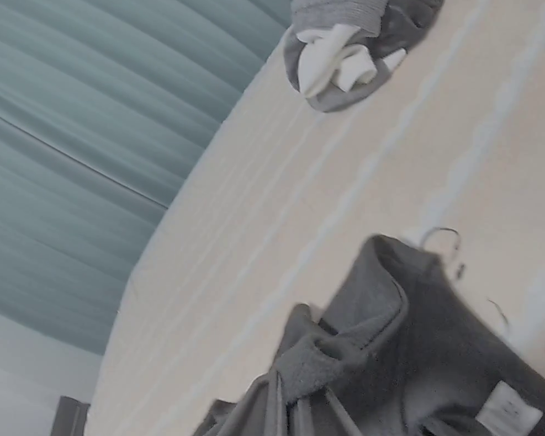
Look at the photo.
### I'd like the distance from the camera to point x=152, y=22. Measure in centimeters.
118.7cm

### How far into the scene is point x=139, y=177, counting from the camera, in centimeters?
152.8cm

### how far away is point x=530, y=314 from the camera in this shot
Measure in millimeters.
86mm

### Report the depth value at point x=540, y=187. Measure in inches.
4.0in

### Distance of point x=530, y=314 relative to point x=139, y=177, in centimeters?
169.6cm

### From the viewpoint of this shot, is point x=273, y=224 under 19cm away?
no

